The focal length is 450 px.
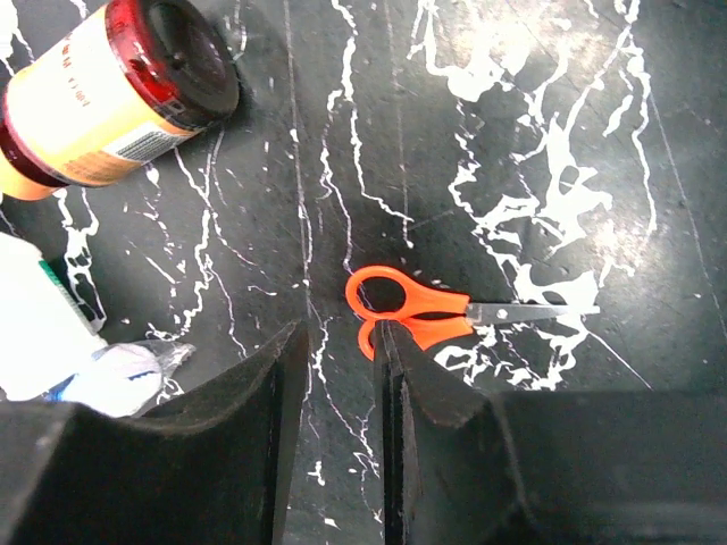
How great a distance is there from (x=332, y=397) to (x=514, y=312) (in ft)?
0.30

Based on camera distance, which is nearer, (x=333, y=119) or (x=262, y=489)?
(x=262, y=489)

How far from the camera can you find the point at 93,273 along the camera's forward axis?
220mm

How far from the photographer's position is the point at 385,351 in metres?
0.11

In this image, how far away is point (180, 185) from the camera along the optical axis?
0.19m

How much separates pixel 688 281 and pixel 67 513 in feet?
0.57

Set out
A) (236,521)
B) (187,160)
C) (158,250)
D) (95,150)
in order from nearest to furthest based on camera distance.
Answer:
(236,521) → (95,150) → (187,160) → (158,250)

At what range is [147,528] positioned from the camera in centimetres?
4.1

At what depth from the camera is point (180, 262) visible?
0.664 ft

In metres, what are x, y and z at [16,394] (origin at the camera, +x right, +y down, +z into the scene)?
(-0.161, 0.054, 0.204)

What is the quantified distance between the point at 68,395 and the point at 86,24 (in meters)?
0.17

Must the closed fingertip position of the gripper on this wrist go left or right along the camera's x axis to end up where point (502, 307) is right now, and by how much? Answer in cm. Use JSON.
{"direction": "right", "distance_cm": 5.9}

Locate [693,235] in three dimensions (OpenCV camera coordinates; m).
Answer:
(0.105, -0.013, 0.141)

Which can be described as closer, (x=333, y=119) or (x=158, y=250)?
(x=333, y=119)

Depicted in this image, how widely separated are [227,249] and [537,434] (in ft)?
0.58

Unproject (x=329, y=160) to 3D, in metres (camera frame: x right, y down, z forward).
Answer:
(-0.013, -0.043, 0.165)

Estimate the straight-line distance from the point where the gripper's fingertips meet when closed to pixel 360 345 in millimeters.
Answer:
42

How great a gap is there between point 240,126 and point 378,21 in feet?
0.21

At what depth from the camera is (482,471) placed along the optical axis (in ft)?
0.13

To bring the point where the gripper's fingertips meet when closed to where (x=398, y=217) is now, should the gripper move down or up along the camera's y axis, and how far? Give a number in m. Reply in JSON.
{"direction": "up", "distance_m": 0.039}

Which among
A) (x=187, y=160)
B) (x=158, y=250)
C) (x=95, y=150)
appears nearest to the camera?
(x=95, y=150)

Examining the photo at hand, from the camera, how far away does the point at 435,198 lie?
0.16 m

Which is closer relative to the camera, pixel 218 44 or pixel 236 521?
pixel 236 521

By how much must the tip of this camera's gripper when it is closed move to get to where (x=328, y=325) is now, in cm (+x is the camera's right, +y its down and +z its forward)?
(-0.7, 0.4, 4.3)

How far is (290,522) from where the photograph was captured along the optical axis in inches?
9.81

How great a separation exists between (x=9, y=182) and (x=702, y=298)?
246 mm

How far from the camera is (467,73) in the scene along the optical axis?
0.14 m
